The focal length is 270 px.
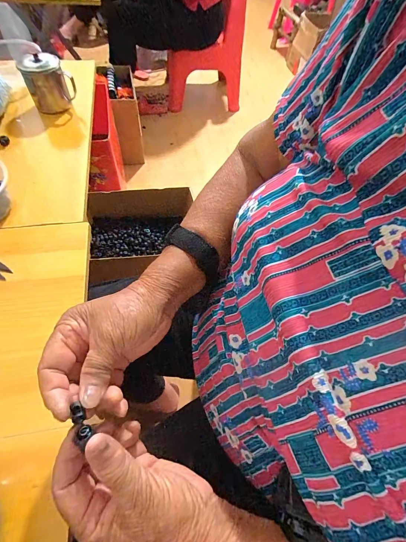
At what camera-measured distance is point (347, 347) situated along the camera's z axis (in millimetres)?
161

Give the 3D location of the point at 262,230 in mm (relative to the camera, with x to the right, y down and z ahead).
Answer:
(46, -31, 211)

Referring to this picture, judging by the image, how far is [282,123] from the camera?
0.784ft

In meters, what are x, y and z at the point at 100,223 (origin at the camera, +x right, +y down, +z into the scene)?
(-0.336, -0.155, 0.905)

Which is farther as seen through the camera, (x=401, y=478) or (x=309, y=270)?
(x=309, y=270)

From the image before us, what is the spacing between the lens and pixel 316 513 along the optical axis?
6.62 inches

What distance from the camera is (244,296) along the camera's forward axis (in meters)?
0.236

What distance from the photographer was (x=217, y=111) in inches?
63.64

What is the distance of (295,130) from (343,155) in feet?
0.280

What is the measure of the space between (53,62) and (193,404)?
0.697 m

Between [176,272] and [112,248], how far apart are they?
640 mm

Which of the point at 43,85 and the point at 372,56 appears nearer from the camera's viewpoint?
the point at 372,56

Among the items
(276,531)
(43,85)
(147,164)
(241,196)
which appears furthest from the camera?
(147,164)

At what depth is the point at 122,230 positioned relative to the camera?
0.896 meters

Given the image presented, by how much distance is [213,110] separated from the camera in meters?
1.625

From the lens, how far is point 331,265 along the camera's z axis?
0.172m

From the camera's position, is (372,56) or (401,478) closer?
(401,478)

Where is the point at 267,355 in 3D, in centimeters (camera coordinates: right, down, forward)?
(4.9, 6.4, 20.9)

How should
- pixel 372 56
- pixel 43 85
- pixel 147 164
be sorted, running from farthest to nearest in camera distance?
1. pixel 147 164
2. pixel 43 85
3. pixel 372 56

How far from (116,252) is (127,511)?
0.720 meters

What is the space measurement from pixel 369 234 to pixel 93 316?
0.209 m

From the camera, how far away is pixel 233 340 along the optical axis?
0.259 metres

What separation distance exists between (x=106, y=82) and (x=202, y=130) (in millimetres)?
565
